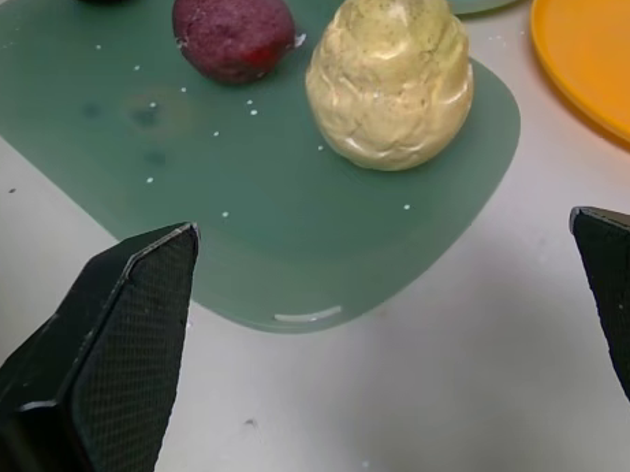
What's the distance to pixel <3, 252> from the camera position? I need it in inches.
9.4
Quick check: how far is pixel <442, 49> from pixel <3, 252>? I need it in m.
0.205
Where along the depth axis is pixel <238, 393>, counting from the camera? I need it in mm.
201
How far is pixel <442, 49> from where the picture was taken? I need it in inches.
8.0
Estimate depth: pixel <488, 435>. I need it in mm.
190
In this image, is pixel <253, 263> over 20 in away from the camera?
Nope.
